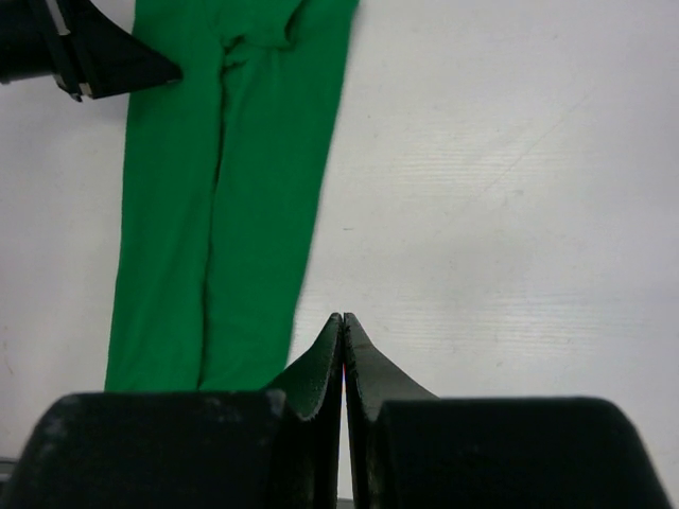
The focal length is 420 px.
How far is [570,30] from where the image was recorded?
0.327 m

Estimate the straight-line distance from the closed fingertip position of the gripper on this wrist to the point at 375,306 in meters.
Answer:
0.244

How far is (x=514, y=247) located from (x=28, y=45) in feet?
1.353

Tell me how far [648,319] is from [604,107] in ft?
0.577

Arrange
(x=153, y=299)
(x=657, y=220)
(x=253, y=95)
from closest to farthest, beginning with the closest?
(x=657, y=220) → (x=253, y=95) → (x=153, y=299)

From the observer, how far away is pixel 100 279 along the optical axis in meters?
0.460

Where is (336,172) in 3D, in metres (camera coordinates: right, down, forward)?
(-0.010, -0.081, 0.383)

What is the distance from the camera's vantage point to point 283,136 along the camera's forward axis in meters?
0.384

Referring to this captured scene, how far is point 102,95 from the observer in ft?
1.144

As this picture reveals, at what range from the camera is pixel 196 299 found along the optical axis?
42.7cm

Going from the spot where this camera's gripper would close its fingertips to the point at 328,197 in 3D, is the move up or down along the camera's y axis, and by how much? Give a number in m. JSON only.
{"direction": "up", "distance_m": 0.077}

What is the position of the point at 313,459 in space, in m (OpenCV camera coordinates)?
(-0.004, 0.024, 0.050)

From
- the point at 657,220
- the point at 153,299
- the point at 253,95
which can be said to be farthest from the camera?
the point at 153,299

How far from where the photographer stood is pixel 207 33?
1.273 ft

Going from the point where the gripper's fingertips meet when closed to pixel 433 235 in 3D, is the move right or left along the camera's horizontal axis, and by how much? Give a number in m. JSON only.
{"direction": "right", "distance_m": 0.077}

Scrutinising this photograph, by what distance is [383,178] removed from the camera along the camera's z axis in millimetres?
374

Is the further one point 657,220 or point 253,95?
point 253,95

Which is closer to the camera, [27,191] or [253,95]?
[253,95]

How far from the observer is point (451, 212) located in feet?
1.195

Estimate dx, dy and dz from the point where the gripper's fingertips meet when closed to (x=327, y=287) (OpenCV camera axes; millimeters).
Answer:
(-18, 8, 250)

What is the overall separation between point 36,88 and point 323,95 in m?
0.329

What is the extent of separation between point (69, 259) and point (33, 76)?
21.0 cm

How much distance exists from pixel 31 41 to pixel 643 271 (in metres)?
0.507

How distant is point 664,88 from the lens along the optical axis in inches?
12.49

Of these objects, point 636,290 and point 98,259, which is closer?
point 636,290

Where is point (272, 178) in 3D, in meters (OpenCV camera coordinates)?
(-0.071, -0.077, 0.390)

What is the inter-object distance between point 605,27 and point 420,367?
1.044ft
